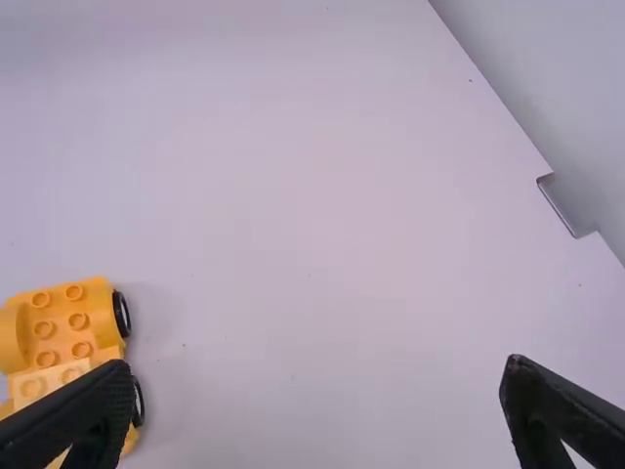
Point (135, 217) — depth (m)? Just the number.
0.258
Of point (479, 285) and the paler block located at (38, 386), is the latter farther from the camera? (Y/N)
N.
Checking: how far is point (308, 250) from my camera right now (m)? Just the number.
0.275
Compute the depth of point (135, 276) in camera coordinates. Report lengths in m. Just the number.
0.242
